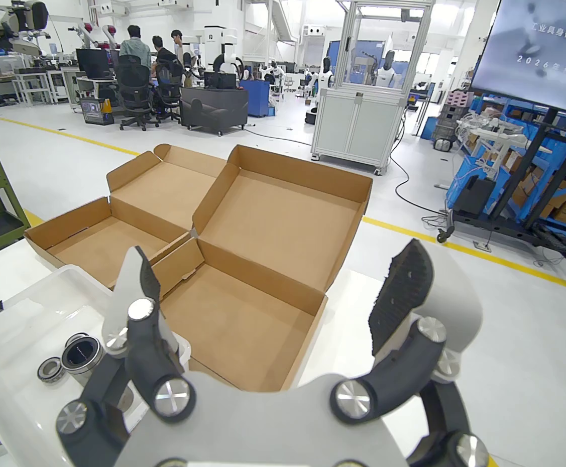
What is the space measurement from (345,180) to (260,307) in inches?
12.07

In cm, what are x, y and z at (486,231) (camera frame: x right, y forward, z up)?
(174.6, 203.5, 2.1)

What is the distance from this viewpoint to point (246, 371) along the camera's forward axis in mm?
382

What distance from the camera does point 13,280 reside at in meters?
0.464

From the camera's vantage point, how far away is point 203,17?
5.489 m

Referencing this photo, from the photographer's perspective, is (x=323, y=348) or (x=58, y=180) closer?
(x=323, y=348)

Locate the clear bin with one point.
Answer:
(55, 279)

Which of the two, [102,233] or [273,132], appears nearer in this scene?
[102,233]

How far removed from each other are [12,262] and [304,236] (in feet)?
2.221

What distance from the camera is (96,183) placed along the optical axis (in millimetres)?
1967

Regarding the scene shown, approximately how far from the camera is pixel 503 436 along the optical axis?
0.805 m

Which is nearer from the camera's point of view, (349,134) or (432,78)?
(349,134)

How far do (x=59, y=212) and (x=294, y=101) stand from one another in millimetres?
5647

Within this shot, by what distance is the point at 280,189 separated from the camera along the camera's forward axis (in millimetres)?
542

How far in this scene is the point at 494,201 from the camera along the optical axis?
6.222 ft

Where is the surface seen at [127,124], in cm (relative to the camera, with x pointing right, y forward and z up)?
(-219.8, 320.9, 153.3)

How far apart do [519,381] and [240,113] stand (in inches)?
154.84

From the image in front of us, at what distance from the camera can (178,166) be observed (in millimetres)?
734
